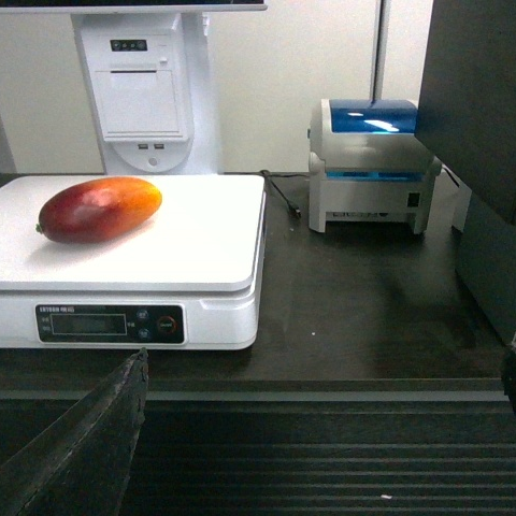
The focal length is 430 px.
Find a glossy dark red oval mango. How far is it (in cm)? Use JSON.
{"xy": [96, 210], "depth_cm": 39.7}
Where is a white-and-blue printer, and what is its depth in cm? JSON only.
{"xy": [373, 174], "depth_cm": 60.1}
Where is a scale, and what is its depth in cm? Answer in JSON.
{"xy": [51, 284], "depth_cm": 36.5}
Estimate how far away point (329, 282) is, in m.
0.535
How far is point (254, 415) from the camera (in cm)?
40.3
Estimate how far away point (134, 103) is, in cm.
59.9
